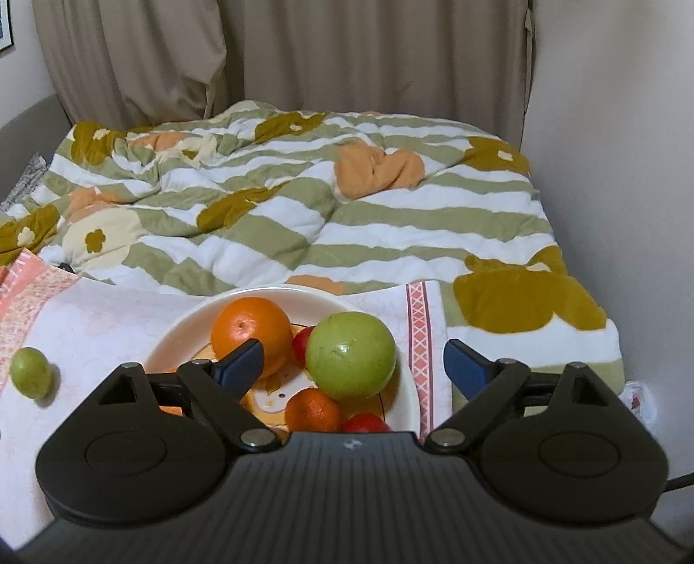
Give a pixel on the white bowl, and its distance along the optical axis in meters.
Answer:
(182, 336), 0.228 meters

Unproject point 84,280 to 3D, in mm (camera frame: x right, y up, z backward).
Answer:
(-377, -19, -343)

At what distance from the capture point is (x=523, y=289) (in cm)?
39.1

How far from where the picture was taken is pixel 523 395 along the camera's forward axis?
78 mm

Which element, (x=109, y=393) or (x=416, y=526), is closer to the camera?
(x=416, y=526)

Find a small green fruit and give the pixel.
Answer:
(30,372)

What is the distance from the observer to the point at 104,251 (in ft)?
2.033

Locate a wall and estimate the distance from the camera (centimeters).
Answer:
[615, 173], 52.1 centimeters

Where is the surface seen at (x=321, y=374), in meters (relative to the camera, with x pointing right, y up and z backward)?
(-0.017, -0.062, -0.180)

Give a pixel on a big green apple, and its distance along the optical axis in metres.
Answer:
(350, 355), 0.176 metres

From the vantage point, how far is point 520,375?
0.081 meters

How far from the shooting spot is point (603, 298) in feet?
1.933

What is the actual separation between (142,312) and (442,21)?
123.1 centimetres

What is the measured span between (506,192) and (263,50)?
1013 mm

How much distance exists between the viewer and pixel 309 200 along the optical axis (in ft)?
2.122

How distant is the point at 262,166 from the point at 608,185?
33.91 inches

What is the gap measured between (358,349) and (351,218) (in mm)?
523

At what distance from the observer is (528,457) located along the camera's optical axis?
0.151ft

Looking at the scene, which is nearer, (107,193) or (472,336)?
(472,336)

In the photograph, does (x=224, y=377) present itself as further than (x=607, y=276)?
No

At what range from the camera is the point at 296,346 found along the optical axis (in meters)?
0.220
